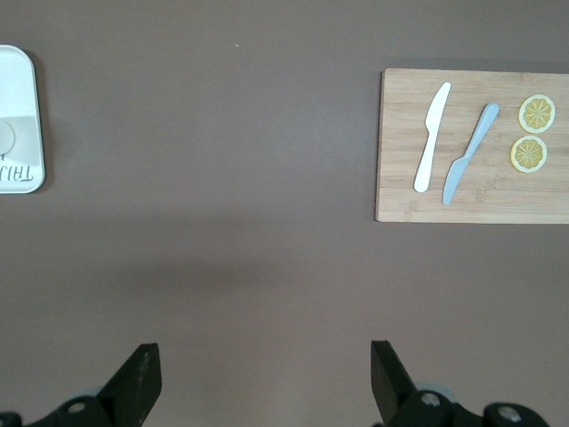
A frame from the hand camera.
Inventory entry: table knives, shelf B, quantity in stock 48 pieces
Question: need distance the tray at (15, 78) to the surface at (200, 353)
(Unit: millimeters) Tell me briefly.
Answer: About 525 millimetres.

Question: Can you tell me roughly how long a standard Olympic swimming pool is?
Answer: An Olympic swimming pool is 50 metres long.

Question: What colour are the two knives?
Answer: White or very pale blue

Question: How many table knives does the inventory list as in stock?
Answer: 48 pieces

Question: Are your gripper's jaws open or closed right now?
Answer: They are open, with a wide gap between them.

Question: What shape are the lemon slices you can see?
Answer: Round

